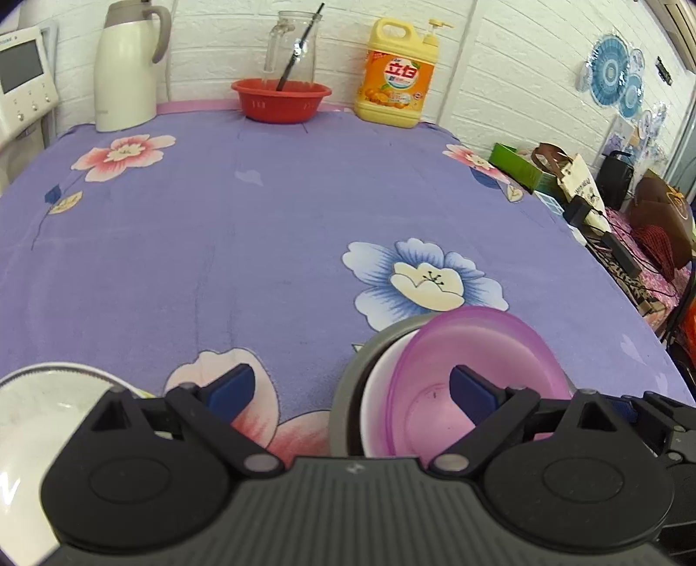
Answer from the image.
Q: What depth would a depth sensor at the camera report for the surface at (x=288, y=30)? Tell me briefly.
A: Roughly 405 millimetres.
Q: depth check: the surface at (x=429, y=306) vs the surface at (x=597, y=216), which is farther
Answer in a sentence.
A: The surface at (x=597, y=216) sits farther back.
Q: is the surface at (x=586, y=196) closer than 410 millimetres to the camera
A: no
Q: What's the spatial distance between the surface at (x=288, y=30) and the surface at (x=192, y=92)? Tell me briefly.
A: Around 269 millimetres.
